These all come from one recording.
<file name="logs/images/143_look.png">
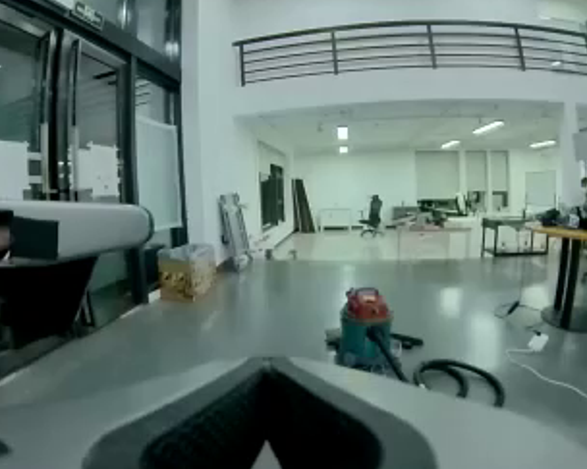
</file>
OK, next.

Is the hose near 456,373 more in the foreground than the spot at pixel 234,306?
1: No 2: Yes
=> 2
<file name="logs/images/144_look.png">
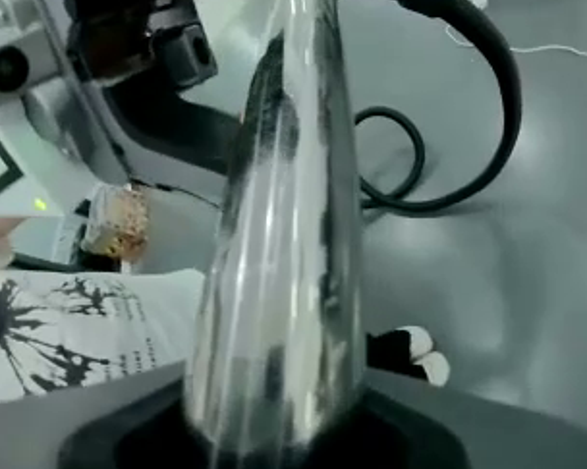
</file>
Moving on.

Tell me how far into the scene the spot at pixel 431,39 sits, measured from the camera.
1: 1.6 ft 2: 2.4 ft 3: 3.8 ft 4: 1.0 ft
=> 3
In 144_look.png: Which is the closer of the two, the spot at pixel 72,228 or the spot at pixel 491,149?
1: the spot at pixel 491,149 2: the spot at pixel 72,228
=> 1
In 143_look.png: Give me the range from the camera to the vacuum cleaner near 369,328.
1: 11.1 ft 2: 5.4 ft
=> 2
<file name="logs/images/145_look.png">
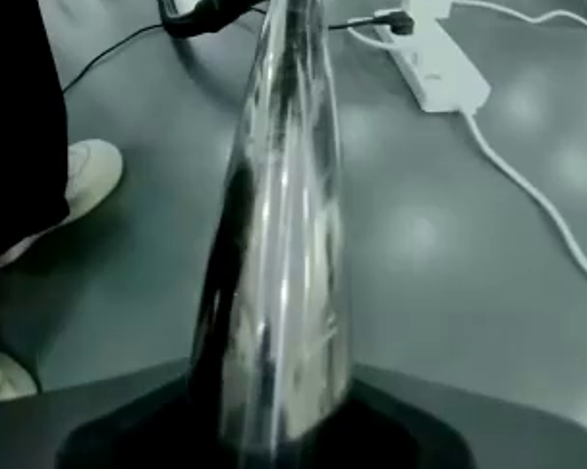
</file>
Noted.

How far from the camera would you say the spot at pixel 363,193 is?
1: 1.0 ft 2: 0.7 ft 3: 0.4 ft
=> 1
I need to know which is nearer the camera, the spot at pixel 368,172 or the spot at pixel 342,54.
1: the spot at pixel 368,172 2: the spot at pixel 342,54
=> 1
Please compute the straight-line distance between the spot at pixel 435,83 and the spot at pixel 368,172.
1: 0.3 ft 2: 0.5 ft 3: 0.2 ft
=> 2
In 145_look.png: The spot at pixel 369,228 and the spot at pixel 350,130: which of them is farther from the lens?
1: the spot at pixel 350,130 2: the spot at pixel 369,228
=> 1
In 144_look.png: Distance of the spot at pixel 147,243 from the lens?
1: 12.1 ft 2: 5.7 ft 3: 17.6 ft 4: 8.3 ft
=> 4
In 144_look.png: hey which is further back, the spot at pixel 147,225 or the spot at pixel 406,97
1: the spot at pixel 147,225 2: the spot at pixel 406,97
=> 1
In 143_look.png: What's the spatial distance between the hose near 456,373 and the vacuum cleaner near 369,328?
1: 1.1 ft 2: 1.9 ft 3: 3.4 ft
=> 2
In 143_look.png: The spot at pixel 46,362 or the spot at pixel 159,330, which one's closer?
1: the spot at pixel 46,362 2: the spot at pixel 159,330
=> 1
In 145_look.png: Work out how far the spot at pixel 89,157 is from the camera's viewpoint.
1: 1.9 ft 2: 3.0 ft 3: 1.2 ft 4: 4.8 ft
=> 3
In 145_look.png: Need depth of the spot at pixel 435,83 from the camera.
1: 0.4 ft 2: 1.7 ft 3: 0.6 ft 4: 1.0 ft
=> 4
